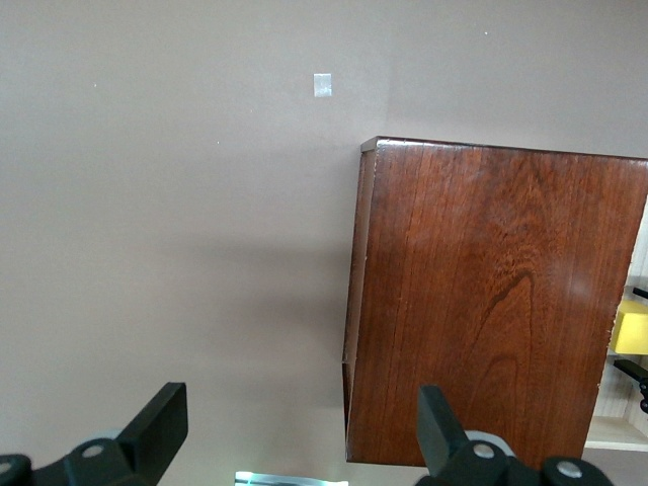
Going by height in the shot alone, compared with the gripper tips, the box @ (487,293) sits higher.
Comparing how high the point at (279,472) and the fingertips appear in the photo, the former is lower.
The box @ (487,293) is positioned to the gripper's right.
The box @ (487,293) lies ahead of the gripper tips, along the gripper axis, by 22 cm.
